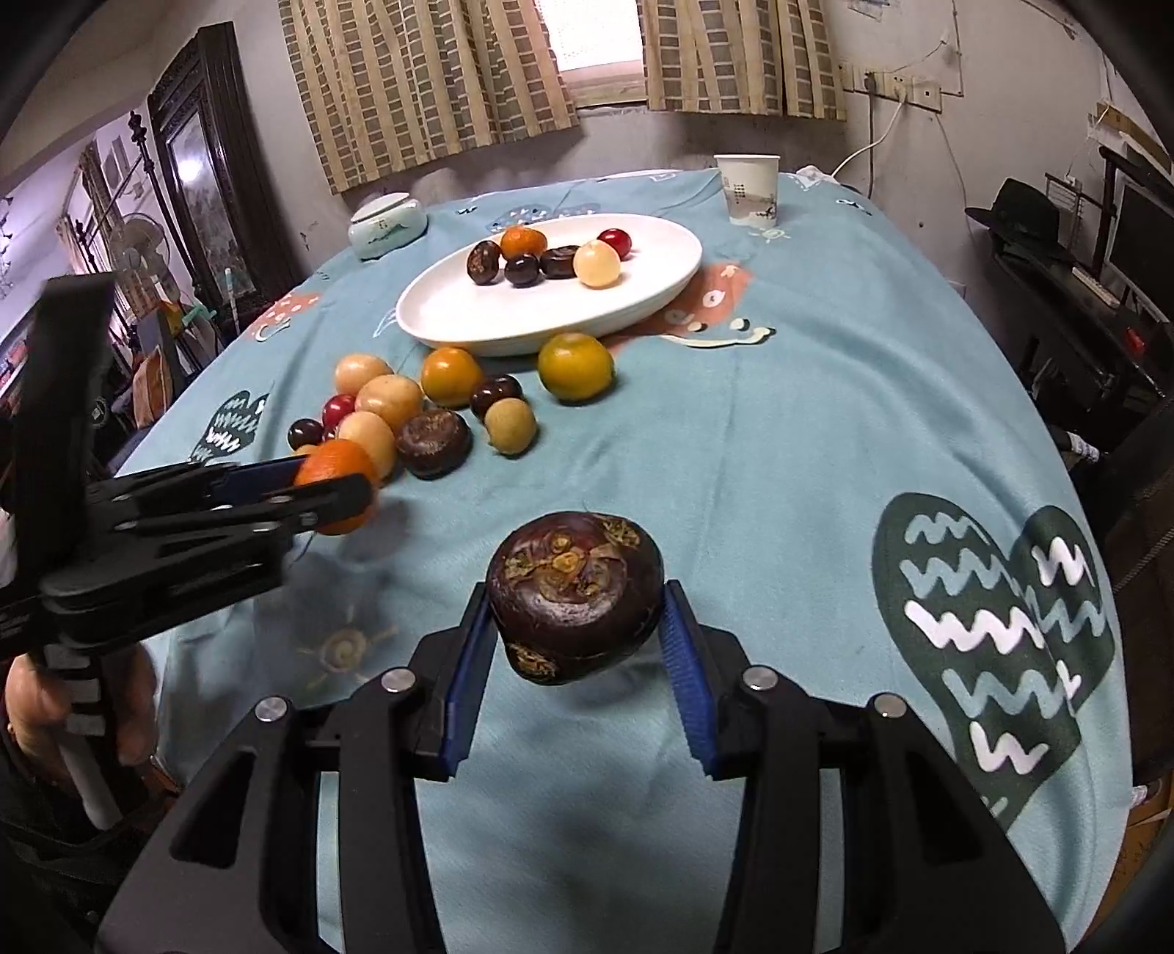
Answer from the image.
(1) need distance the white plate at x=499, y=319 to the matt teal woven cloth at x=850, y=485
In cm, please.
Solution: 28 cm
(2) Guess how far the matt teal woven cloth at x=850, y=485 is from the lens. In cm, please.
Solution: 18 cm
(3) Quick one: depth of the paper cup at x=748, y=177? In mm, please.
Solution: 369 mm
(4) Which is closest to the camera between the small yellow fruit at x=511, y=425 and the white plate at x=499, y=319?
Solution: the small yellow fruit
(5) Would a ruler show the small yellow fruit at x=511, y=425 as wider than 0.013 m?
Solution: yes
